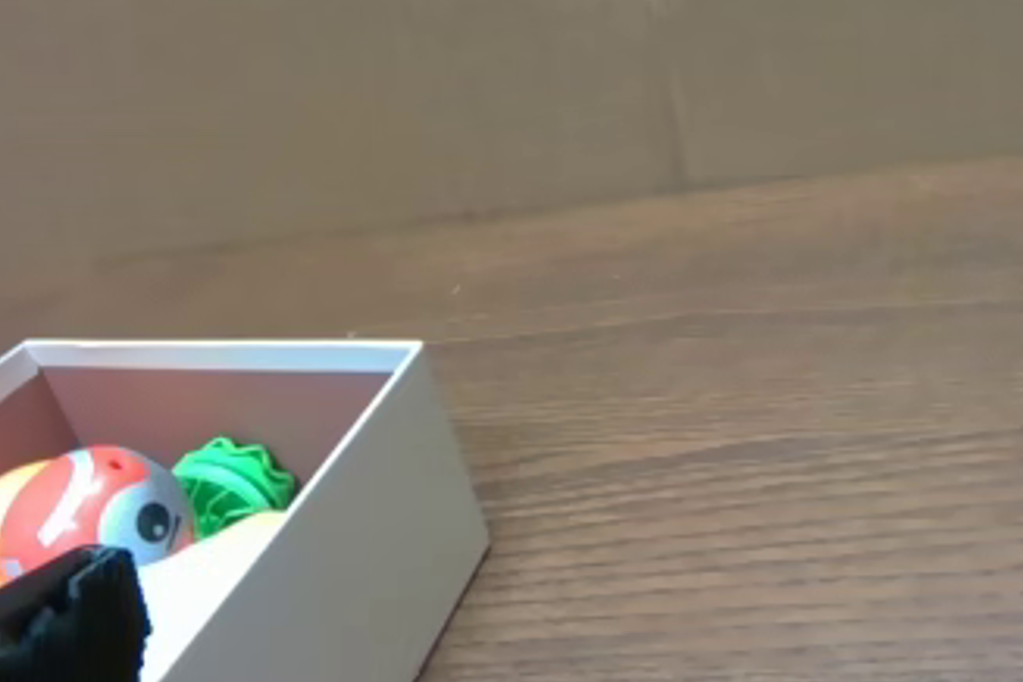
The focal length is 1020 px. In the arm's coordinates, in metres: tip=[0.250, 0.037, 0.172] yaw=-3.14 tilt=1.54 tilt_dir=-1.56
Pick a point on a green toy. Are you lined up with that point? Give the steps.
Green toy: at (233, 477)
Spot straight below the gripper: below the image
Error right in the image: about -0.173 m
Error up in the image: about 0.223 m
Image right, in the arm's axes = (cos(yaw), sin(yaw)) = (cos(-3.14), sin(-3.14)) = (-1.000, -0.002)
Image up, in the arm's axes = (-sin(yaw), cos(yaw)) = (0.002, -1.000)
Move = error right * image right + error up * image up = -0.173 * (-1.000, -0.002) + 0.223 * (0.002, -1.000) = (0.173, -0.223) m
New position = tip + move = (0.250, 0.037) + (0.173, -0.223) = (0.423, -0.186) m
Length of the move = sqrt(0.173^2 + (-0.223)^2) = 0.282 m
Lined up (within 0.02 m)? 0.282 >= 0.02, so no
